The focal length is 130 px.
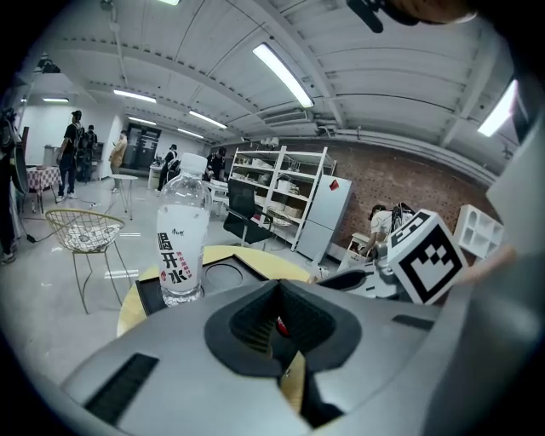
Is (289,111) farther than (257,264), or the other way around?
(289,111)

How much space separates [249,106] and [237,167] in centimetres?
194.0

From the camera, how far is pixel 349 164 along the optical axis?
2.338 m

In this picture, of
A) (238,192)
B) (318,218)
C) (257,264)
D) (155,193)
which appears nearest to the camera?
(257,264)

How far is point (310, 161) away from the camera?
2.604 metres

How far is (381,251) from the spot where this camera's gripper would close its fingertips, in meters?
0.140

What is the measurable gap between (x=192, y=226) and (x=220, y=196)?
8.524 ft

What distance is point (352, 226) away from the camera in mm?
2300

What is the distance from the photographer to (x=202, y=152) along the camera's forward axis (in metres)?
5.254

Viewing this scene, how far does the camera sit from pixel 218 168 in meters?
2.823

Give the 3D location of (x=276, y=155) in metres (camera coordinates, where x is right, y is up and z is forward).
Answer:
(0.071, 1.460, 2.928)

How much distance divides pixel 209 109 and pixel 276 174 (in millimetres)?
3087

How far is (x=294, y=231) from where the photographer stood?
259.2 centimetres

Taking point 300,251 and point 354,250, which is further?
point 300,251

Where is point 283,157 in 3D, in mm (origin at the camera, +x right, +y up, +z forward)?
(249, 1382, 2858)

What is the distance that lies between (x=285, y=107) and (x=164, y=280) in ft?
11.112

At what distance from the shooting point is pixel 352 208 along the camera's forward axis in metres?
2.327

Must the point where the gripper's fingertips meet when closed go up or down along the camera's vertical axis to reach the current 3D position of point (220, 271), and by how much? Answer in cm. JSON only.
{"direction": "down", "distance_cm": 7.7}

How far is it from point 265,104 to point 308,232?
9.895 ft

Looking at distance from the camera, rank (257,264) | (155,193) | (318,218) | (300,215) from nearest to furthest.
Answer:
1. (257,264)
2. (318,218)
3. (300,215)
4. (155,193)

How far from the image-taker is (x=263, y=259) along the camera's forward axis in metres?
0.534

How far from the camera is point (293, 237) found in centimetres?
247.7

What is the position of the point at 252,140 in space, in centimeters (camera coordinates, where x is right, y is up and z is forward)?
(-75.9, 276.4, 425.8)

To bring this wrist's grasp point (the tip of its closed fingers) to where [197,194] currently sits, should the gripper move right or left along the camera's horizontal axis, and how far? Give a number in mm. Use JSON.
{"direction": "left", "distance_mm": 91}

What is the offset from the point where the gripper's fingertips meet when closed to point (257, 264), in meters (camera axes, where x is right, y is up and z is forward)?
(-0.070, -0.138, 0.377)

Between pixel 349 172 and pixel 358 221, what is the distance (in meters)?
1.018

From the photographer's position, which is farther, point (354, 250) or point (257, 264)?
point (354, 250)
